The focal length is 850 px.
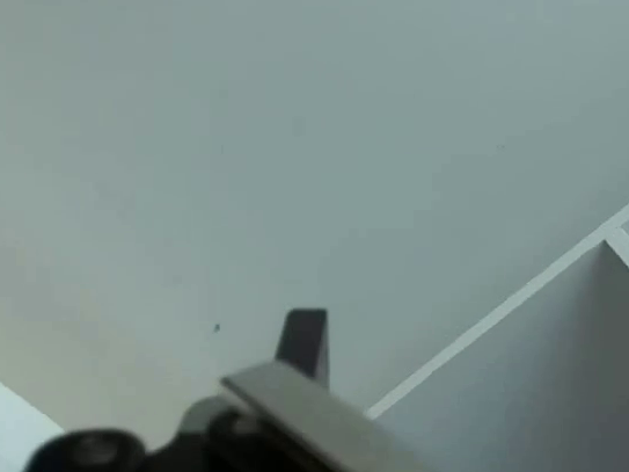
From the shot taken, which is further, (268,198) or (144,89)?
(268,198)

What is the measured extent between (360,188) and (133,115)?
0.374 ft

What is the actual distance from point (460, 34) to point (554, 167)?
0.09m

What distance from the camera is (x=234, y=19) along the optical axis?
384 millimetres

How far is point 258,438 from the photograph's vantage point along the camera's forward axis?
4.34 inches

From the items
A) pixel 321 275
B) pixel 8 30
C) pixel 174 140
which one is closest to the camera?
pixel 8 30

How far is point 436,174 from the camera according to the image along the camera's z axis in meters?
0.43

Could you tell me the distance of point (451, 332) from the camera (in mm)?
477

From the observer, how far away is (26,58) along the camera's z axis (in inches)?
15.25

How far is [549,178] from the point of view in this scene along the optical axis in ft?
1.43

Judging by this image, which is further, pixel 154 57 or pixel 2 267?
pixel 2 267

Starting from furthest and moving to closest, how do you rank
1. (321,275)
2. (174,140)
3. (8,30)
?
1. (321,275)
2. (174,140)
3. (8,30)

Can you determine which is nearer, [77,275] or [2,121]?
[2,121]

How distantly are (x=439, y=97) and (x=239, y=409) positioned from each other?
314 mm

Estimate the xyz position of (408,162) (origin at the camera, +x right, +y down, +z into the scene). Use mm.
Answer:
(47, -37, 424)

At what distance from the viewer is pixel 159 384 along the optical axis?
47.3 centimetres

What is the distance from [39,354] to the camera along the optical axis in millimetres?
458

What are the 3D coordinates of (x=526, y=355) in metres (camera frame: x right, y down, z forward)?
(0.102, 0.057, 0.401)

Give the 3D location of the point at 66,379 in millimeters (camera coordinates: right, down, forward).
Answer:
(-130, 76, 466)

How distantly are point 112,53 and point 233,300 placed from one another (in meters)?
0.14

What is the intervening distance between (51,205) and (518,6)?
24.1cm

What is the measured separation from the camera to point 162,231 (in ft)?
1.42

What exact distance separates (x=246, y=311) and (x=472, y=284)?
0.405 ft
